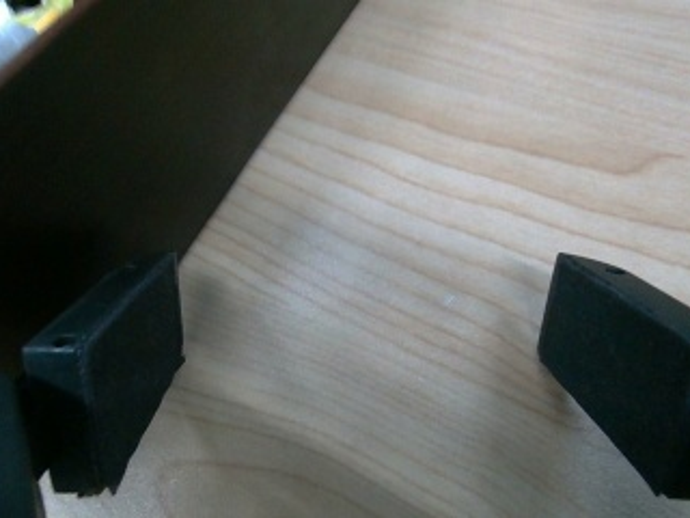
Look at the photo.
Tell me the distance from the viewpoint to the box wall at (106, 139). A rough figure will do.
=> Somewhere near 8cm.
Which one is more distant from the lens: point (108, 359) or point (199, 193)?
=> Point (199, 193) lies farther out.
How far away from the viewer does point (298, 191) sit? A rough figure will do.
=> 13cm.
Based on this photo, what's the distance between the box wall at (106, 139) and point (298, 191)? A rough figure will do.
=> Roughly 6cm.
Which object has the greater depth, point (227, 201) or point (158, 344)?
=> I think point (227, 201).
